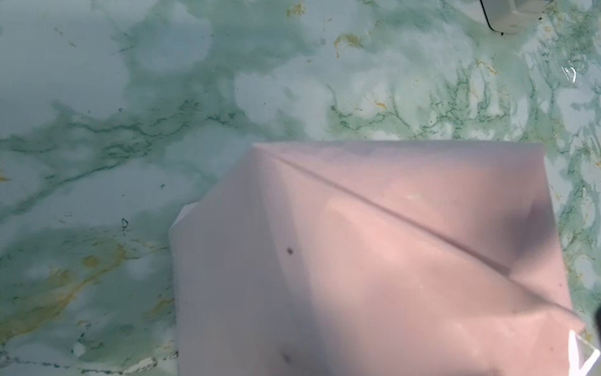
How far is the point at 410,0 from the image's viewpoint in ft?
0.96

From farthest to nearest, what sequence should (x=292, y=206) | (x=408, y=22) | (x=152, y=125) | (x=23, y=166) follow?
1. (x=408, y=22)
2. (x=152, y=125)
3. (x=23, y=166)
4. (x=292, y=206)

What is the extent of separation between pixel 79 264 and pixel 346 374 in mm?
136

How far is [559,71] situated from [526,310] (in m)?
0.38

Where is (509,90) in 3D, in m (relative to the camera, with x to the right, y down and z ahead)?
(0.180, -0.078, 0.332)

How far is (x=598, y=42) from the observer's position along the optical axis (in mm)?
437

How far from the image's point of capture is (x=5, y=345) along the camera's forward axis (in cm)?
16.2

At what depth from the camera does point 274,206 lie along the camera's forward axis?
0.258 feet

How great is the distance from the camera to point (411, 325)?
80 mm

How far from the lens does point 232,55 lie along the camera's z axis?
22.0 centimetres

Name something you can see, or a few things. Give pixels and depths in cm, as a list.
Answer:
- paper (392, 245): 8.1 cm

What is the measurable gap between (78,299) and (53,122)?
0.06m

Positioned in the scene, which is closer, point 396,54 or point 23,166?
point 23,166

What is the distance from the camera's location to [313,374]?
0.250 ft

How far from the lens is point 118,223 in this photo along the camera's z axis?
0.603 ft

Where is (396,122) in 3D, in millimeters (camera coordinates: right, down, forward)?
(64, -40, 263)

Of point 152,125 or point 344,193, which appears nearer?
point 344,193

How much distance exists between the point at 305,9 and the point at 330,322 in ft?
0.69
